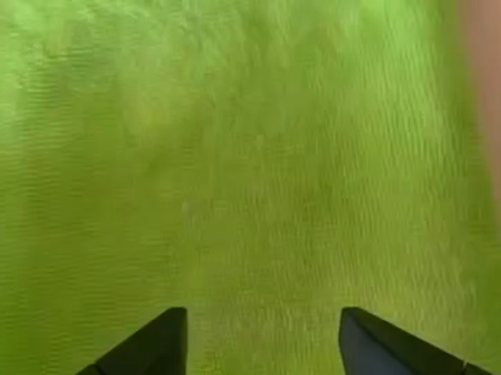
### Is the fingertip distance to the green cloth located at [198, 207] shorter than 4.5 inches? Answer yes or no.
yes

